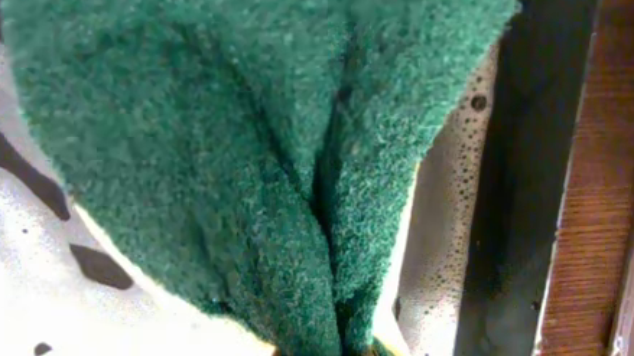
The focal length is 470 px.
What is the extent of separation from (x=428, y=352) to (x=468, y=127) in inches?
2.99

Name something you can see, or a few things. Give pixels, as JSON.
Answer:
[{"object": "green sponge", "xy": [257, 146]}]

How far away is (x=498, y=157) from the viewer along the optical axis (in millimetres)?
144

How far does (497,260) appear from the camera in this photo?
144 mm

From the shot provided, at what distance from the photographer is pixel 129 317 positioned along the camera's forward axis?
0.472 feet

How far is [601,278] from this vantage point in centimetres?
16.2

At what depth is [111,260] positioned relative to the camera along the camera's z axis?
141mm

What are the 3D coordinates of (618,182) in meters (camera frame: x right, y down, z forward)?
(0.104, 0.001, 0.157)

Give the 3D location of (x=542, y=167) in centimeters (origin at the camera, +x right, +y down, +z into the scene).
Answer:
(6.5, -0.3, 13.3)

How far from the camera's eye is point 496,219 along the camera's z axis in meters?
0.15

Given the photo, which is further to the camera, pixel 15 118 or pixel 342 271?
pixel 15 118

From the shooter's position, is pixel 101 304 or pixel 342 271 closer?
pixel 342 271

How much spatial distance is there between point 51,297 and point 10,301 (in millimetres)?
12

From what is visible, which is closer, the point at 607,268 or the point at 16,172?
the point at 16,172

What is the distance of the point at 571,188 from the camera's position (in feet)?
0.51

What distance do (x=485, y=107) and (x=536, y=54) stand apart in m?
0.02

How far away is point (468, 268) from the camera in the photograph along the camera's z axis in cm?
15.1

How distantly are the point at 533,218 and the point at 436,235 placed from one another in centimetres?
3.0
